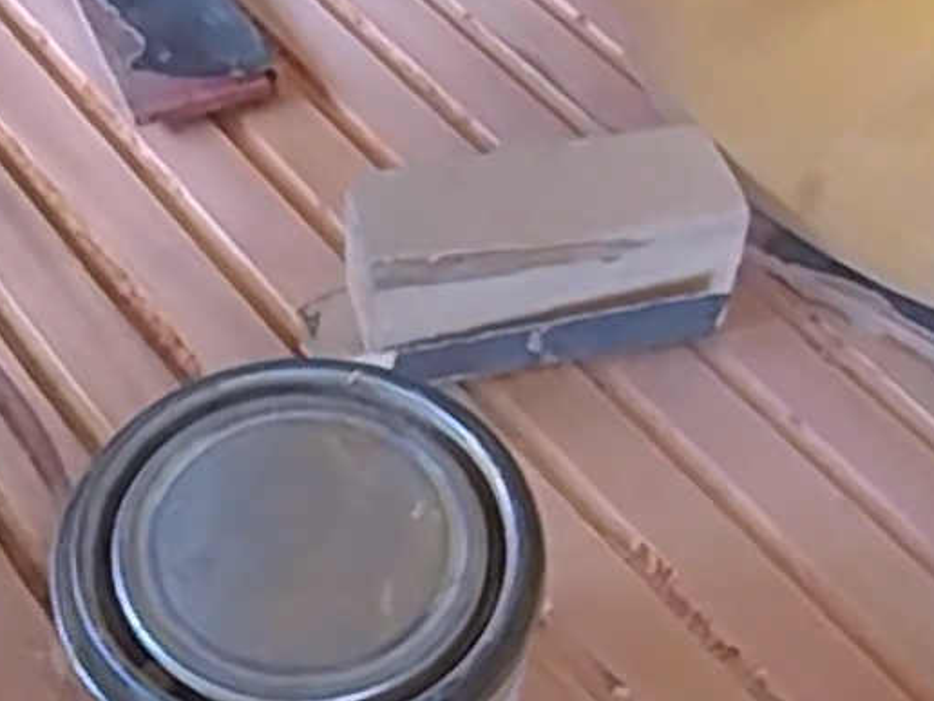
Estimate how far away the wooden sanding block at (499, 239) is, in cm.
39.5
